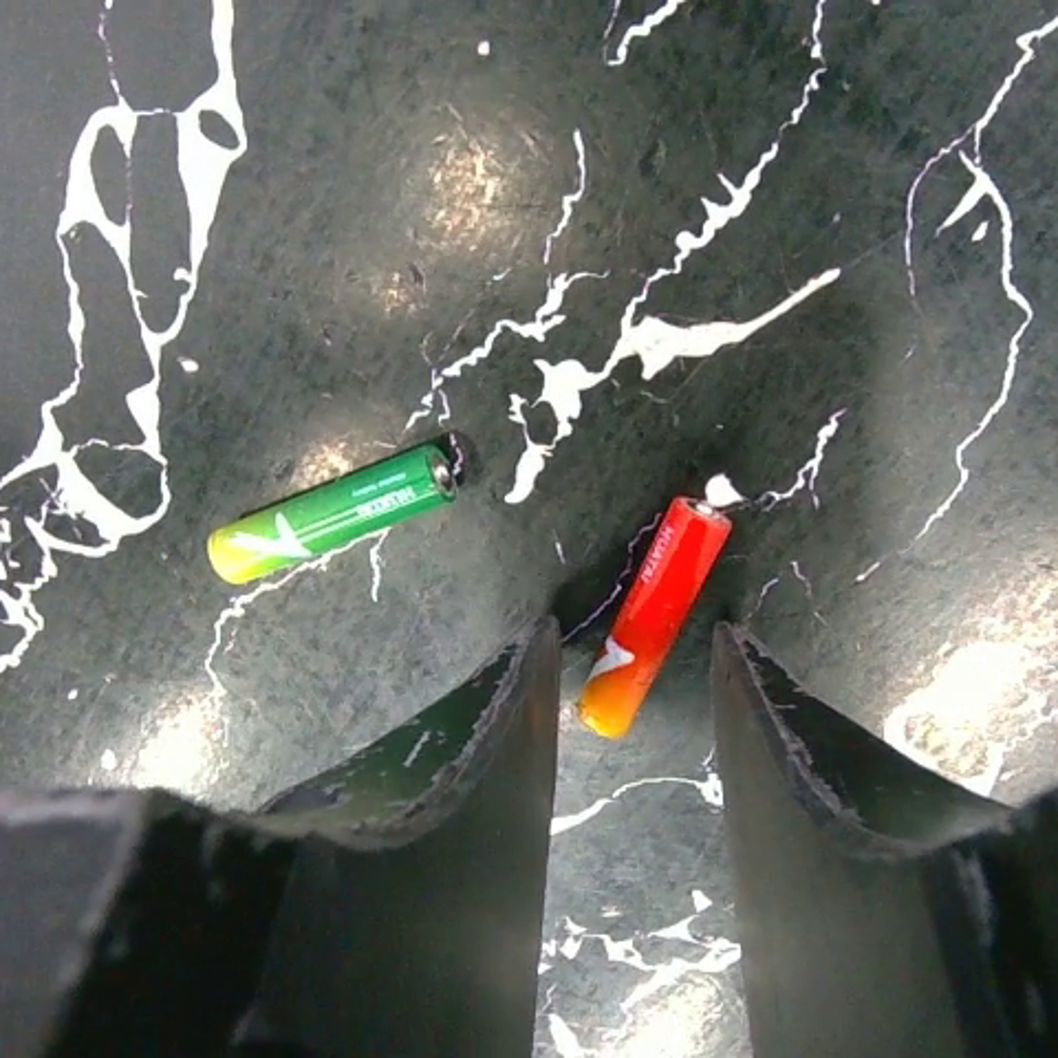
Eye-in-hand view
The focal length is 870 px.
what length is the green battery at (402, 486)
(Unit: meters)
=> It's about 0.044 meters long.
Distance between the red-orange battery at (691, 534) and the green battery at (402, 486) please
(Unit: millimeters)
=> Estimated: 47 millimeters.
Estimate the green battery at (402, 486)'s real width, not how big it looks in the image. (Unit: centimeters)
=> 1.0 centimeters or so.
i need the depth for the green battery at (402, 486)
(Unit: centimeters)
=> Depth: 13.8 centimeters.
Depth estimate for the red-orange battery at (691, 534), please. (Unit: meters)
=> 0.140 meters from the camera.
